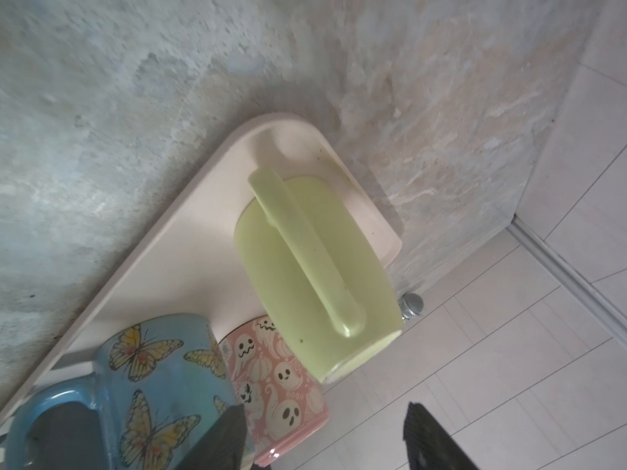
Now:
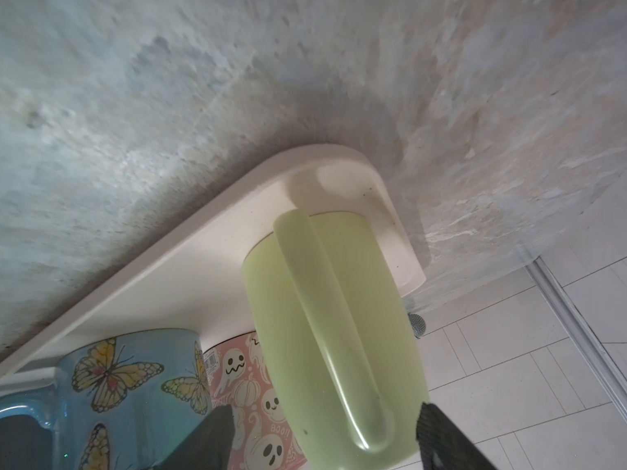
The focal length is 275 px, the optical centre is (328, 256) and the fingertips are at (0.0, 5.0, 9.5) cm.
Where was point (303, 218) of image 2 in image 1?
[269, 173]
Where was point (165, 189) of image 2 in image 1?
[165, 168]
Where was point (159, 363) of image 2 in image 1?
[179, 339]
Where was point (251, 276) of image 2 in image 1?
[241, 238]
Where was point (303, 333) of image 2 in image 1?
[293, 276]
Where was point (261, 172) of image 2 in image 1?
[230, 140]
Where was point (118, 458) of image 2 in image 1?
[157, 413]
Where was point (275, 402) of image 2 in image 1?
[286, 372]
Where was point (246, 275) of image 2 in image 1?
[237, 241]
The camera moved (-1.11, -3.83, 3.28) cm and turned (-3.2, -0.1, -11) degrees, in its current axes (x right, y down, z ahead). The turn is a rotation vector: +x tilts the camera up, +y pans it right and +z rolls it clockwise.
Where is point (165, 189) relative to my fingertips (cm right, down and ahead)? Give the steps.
In image 1: (165, 168)
Lens distortion: small
Without the rotation = (165, 168) rotated by (3.2, 0.1, 11) degrees = (184, 121)
Parallax in y = 121 - 189 = -68 px
Pixels from centre = 121 - 256 = -135 px
Depth = (focal length * move down - pixels from centre * move ahead) / parallax = (275 * (-3.83) - (-135) * 3.28) / (-68) = (-1053.25 - (-442.8)) / (-68) = -610.45 / (-68) = 9.0 cm
Right of the camera = (x - centre x) * depth / focal length = (165 - 328) * 9.0 / 275 = -5.3 cm
Down from the camera = (y - centre y) * depth / focal length = (189 - 256) * 9.0 / 275 = -2.2 cm
Offset = (right, down, depth) - fingertips = (-5.3, -2.2, 9.0) - (0.0, 5.0, 9.5) = (-5.3, -7.2, -0.5) cm
Would the fingertips close on that exact spot? no
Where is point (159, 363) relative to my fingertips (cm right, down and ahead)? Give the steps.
In image 1: (179, 339)
Lens distortion: small
Without the rotation = (179, 339) rotated by (3.2, 0.1, 11) degrees = (170, 293)
Parallax in y = 293 - 363 = -70 px
Pixels from centre = 293 - 256 = 37 px
Depth = (focal length * move down - pixels from centre * move ahead) / parallax = (275 * (-3.83) - 37 * 3.28) / (-70) = (-1053.25 - 121.36) / (-70) = -1174.61 / (-70) = 16.8 cm
Right of the camera ~ -10.3 cm
Down from the camera ~ 6.0 cm
Offset = (right, down, depth) - fingertips = (-10.3, 6.0, 16.8) - (0.0, 5.0, 9.5) = (-10.3, 1.0, 7.3) cm
Would the fingertips close on that exact spot? no
